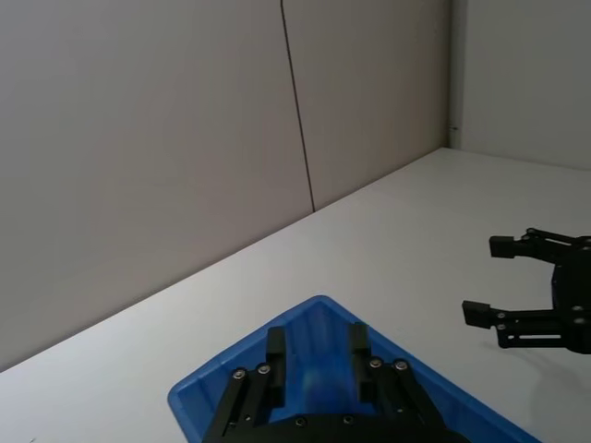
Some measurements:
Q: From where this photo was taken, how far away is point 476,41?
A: 0.769 m.
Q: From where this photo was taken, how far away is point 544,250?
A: 0.290 m.
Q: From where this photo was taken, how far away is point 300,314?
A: 0.365 m.
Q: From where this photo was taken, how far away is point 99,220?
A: 0.475 m.
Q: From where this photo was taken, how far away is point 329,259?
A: 0.556 m.
